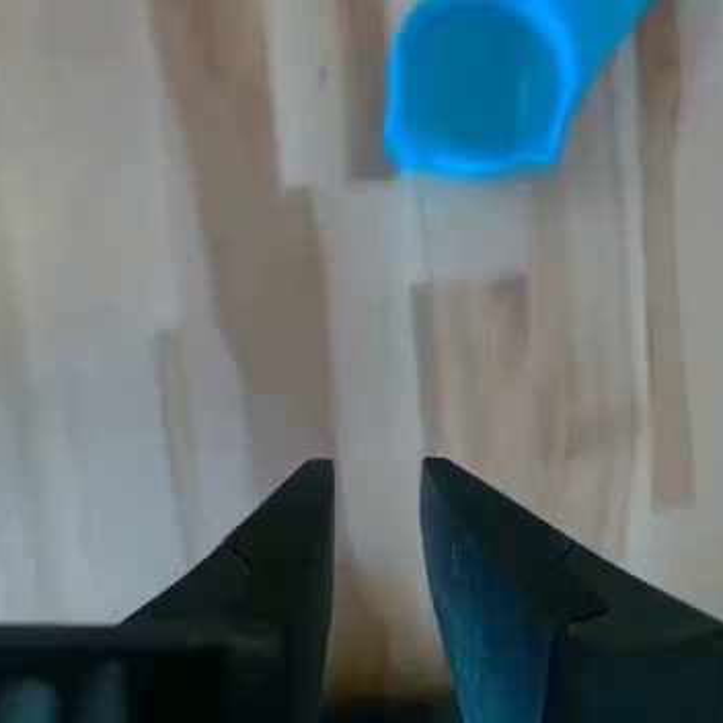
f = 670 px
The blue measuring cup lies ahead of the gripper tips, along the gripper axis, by 6 inches.
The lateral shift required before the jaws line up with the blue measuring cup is 2 inches right.
